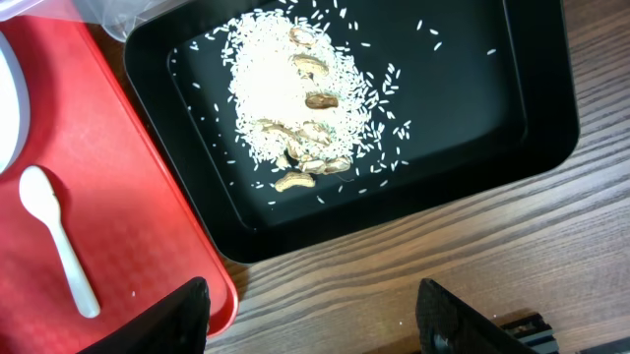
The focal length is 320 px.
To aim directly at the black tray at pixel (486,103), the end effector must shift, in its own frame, up.
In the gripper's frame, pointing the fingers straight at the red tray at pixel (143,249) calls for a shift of 15.9 cm to the left and 11.5 cm down.
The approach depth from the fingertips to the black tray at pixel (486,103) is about 17.0 cm.
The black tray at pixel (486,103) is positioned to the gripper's right.
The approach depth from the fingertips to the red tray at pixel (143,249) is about 16.9 cm.
